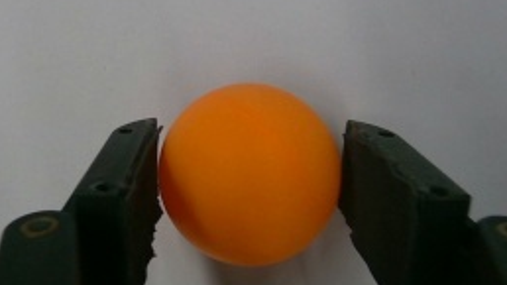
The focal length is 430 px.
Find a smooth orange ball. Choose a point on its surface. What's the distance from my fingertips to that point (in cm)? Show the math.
Where the fingertips would meet: at (241, 152), depth ≈ 11.2 cm
Smooth orange ball: at (230, 124), depth ≈ 7.8 cm
Ahead = object depth - fingertip depth = 7.8 - 11.2 = -3.4 cm
Right of the fingertips ≈ -0.5 cm
Down from the fingertips ≈ -0.8 cm
Total distance = √(ahead² + right² + down²) = √((-3.4)² + (-0.5)² + (-0.8)²) = 3.5 cm
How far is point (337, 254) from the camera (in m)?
0.108
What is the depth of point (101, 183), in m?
0.069
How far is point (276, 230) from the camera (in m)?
0.084
